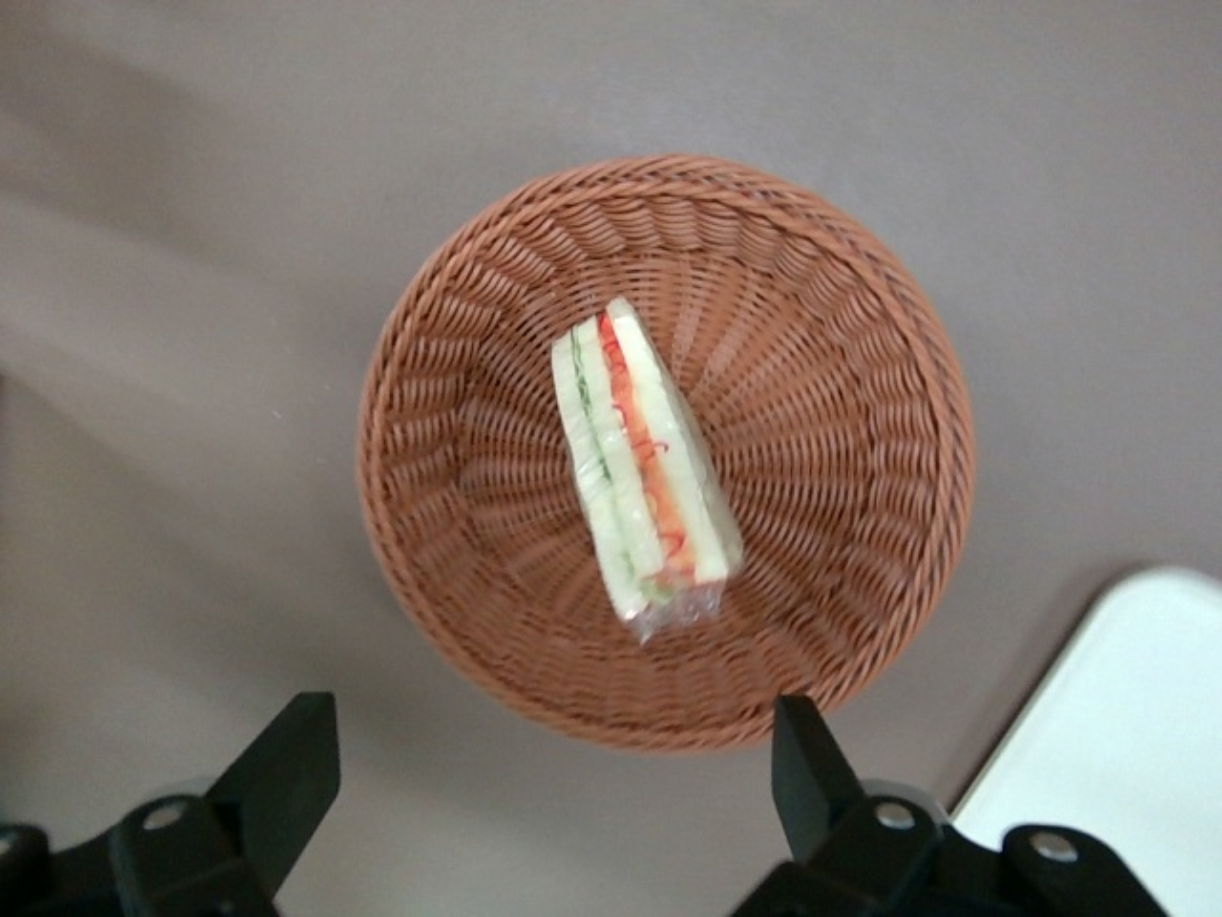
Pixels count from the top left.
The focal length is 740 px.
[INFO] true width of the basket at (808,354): 28.8 centimetres
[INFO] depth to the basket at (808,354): 36.8 centimetres
